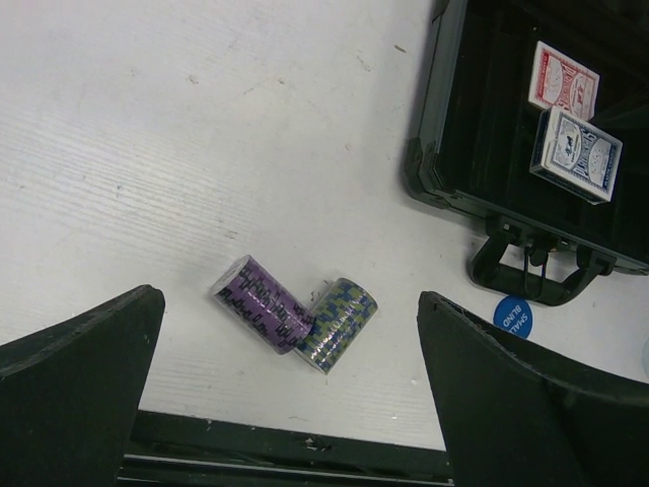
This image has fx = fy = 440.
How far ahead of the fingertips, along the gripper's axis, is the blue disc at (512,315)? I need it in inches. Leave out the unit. 5.7
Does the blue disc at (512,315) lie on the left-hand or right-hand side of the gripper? right
